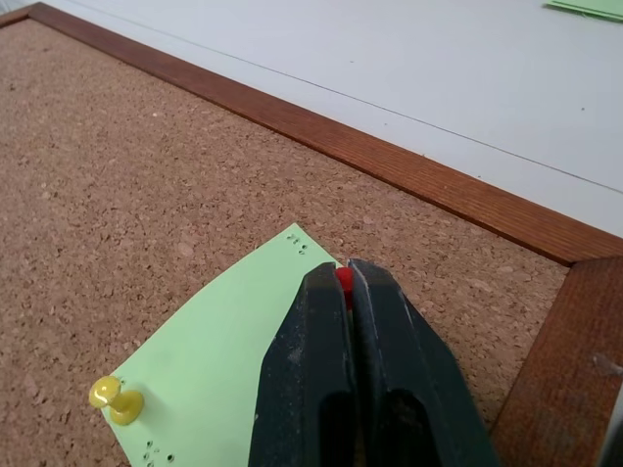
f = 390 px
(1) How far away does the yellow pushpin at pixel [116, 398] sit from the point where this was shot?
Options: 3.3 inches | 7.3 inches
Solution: 3.3 inches
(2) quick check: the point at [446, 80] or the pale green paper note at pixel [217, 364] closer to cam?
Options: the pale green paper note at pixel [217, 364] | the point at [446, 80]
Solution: the pale green paper note at pixel [217, 364]
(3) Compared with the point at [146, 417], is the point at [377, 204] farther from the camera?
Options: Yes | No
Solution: Yes
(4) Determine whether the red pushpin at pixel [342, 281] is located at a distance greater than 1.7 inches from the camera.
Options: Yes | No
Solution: Yes
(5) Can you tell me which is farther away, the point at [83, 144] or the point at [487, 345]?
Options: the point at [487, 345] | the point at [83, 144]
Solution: the point at [83, 144]
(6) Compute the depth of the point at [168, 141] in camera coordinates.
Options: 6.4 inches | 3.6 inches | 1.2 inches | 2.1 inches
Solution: 6.4 inches
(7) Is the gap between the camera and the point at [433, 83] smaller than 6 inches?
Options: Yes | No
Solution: No
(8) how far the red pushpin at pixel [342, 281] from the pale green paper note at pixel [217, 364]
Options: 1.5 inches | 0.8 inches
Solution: 1.5 inches
